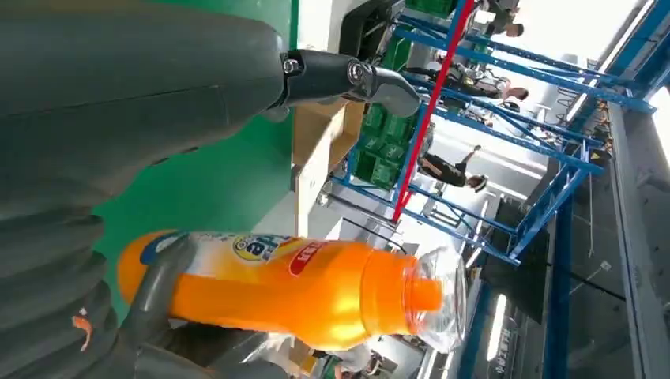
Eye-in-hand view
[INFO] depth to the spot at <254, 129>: 73.4 centimetres
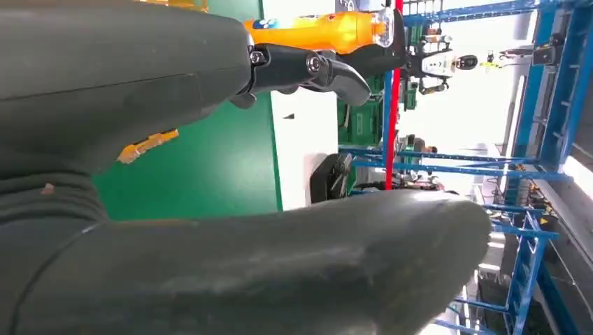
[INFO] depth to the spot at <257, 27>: 56.8 centimetres
